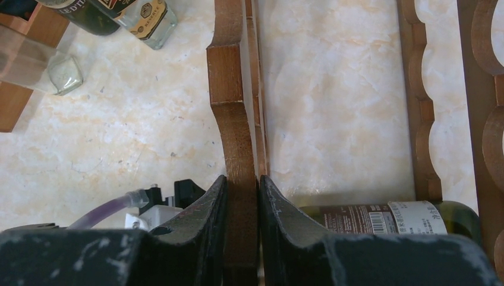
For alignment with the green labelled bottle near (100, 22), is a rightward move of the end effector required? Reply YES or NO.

NO

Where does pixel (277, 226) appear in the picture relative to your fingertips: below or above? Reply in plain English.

Pixel (277, 226) appears below the fingertips in the picture.

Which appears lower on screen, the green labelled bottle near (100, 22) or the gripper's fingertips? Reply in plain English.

In the shot, the gripper's fingertips appear lower than the green labelled bottle near (100, 22).

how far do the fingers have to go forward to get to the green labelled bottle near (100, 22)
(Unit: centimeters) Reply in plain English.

The approach depth from the fingertips to the green labelled bottle near (100, 22) is about 29.3 cm.

